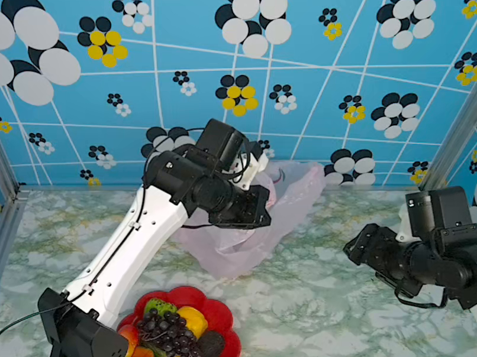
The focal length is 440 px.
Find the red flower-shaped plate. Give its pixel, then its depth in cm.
(216, 314), 93.3 cm
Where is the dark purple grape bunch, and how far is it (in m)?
(167, 330), 0.848 m
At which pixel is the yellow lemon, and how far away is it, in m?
(196, 322), 0.898 m
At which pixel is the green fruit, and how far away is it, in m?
(162, 306), 0.915 m
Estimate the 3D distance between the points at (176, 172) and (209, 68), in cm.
52.6
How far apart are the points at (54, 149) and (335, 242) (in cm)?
77.9
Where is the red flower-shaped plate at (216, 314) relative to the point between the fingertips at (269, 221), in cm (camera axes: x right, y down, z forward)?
-8.6, 19.7, 15.3
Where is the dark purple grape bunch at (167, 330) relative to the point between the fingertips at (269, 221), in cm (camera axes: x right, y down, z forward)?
-18.6, 21.1, 6.8
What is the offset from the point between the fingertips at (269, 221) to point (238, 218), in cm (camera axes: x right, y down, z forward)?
-6.3, -0.4, -8.0
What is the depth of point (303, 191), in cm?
87.8
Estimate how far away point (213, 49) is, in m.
0.955
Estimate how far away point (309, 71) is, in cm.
100.1
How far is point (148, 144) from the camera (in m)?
1.166
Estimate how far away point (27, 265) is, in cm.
106.9
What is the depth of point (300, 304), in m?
0.999
